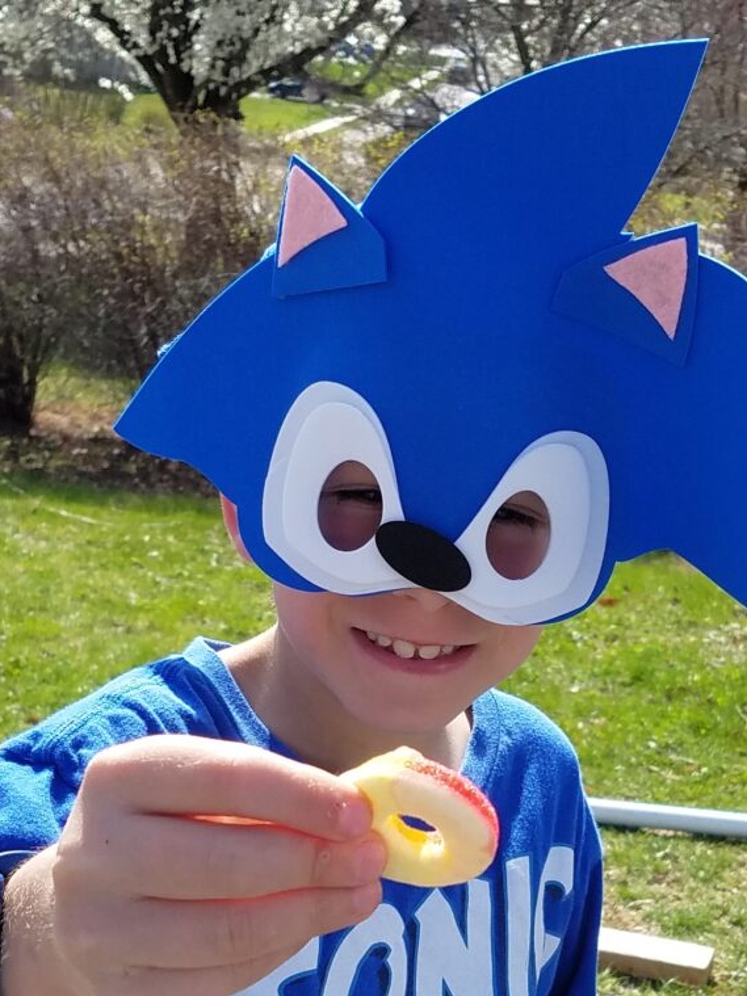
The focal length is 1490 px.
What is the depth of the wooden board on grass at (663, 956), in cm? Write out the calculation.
Opposite edges: (598, 948), (711, 970)
Real size ≈ 29.4 cm
Size in pixels = √((711 - 598)² + (970 - 948)²) = 115 px
Distance = focal length × real size / size in pixels = 1490 × 29.4 / 115 = 380.9 cm
